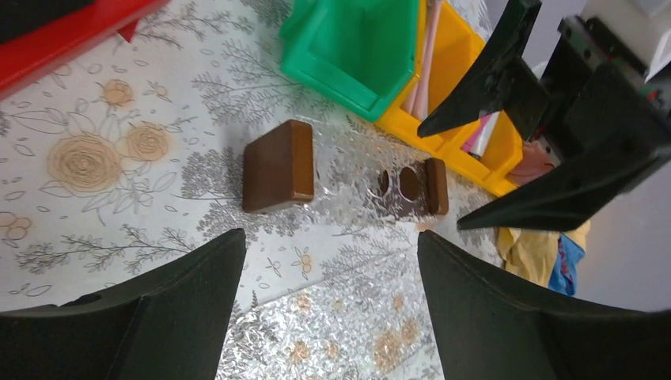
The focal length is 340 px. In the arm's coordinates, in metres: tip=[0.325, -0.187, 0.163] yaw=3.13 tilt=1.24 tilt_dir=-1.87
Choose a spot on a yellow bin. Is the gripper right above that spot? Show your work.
Yellow bin: pixel (460, 43)
Going straight down, the gripper lands at: (207, 256)
Offset right in the picture ≈ 0.286 m
Offset up in the picture ≈ 0.296 m
Picture right, in the arm's axes = (cos(yaw), sin(yaw)) = (cos(3.13), sin(3.13)) = (-1.000, 0.012)
Picture up, in the arm's axes = (-sin(yaw), cos(yaw)) = (-0.012, -1.000)
Move = offset right × picture right + offset up × picture up = 0.286 × (-1.000, 0.012) + 0.296 × (-0.012, -1.000) = (-0.290, -0.293) m
Target = tip + move = (0.325, -0.187) + (-0.290, -0.293) = (0.035, -0.480) m
Length of the move = √((-0.290)² + (-0.293)²) = 0.412 m
Lined up (within 0.02 m)? 0.412 ≥ 0.02, so no
